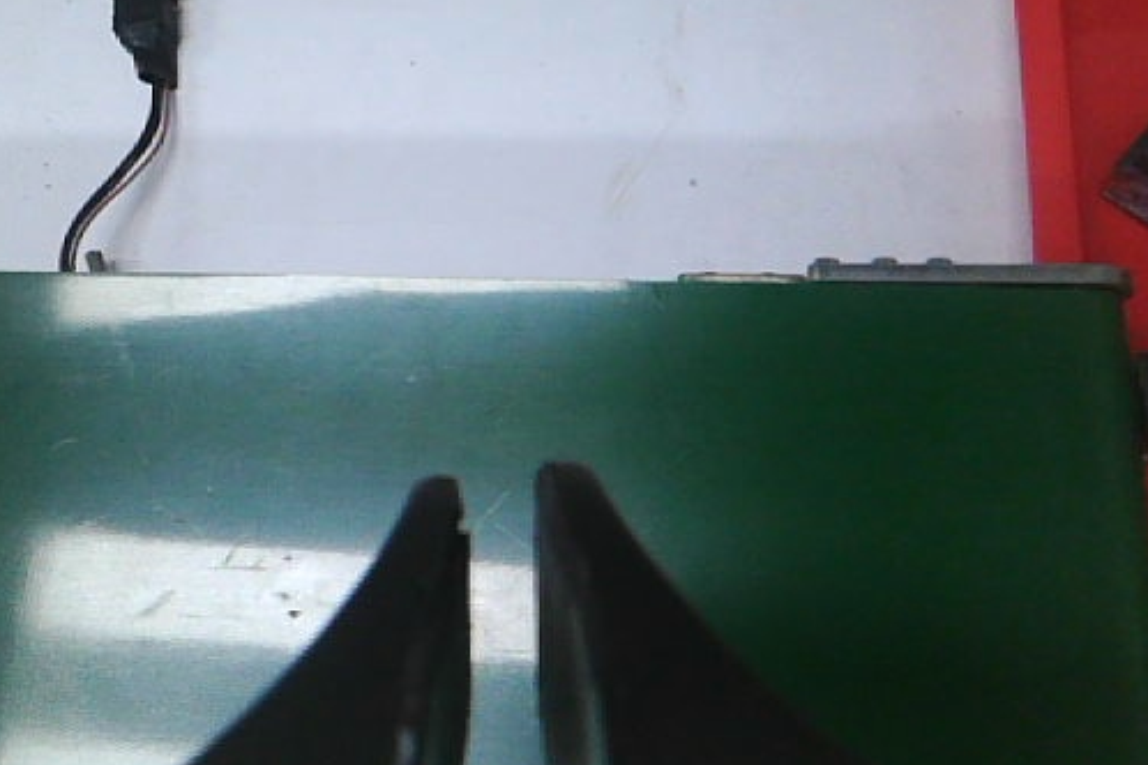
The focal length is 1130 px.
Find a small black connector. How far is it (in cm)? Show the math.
Pixel: (146, 10)
Edge pixels: (116, 34), (178, 34)
Span in pixels = 178 - 116 = 62 px
Physical span ≈ 2.1 cm
Distance from the camera = focal length × physical span / span in pixels = 1130 × 2.1 / 62 = 38.3 cm
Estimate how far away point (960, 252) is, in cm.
35.6
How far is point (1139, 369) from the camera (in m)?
0.318
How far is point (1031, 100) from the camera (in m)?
0.338
